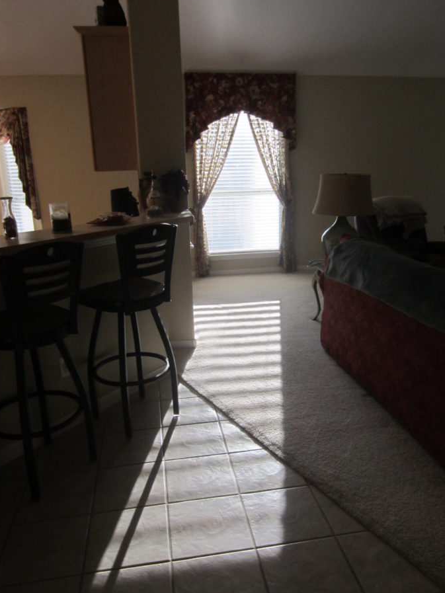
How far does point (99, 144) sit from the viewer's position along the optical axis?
3.05 meters

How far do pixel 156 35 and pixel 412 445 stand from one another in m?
2.95

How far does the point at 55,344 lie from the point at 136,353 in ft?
1.58

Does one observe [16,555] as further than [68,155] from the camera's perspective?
No

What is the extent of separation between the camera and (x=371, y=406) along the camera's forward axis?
2.55 m

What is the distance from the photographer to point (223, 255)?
5837 mm

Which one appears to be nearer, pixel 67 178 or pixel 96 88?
pixel 96 88

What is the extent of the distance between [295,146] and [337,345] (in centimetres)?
329

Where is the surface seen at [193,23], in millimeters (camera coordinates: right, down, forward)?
(-299, -2825, 4558)

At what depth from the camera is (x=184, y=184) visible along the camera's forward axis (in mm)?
3064

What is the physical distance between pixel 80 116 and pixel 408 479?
16.3ft

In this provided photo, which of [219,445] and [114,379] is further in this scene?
[114,379]

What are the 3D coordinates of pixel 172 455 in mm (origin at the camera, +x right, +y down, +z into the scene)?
(-246, 795, 2203)

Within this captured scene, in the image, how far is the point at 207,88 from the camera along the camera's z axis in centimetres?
516

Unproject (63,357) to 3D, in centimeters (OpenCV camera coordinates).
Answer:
(-73, 28, 203)

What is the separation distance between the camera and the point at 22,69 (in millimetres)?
4922

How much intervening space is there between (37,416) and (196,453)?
2.74 ft

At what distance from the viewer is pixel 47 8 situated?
166 inches

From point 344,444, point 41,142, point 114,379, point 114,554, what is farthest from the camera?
point 41,142

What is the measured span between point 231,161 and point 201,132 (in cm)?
52

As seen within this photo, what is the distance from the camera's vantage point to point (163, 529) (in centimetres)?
176

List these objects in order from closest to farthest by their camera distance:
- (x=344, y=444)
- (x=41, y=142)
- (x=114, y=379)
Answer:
(x=344, y=444), (x=114, y=379), (x=41, y=142)

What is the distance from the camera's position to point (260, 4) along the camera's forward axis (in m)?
4.36
